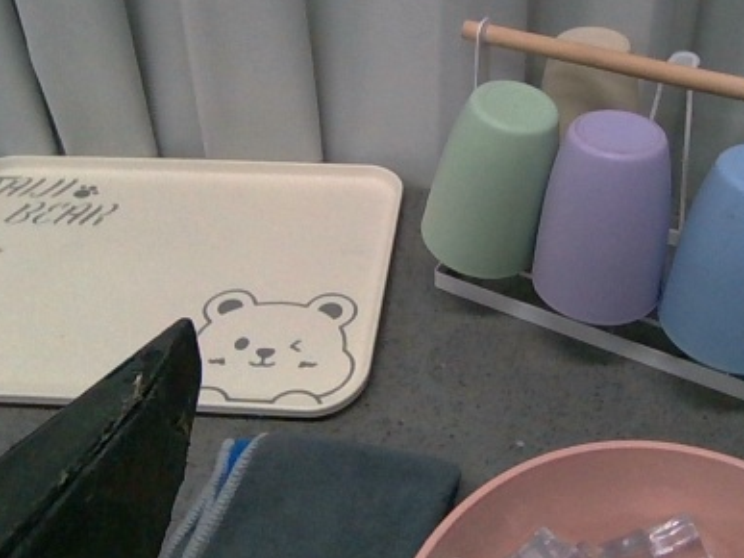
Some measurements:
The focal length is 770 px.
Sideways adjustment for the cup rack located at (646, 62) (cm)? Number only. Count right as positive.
12.0
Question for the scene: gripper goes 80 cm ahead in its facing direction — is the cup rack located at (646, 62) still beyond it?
No.
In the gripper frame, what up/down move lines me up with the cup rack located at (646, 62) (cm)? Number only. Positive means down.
10.9
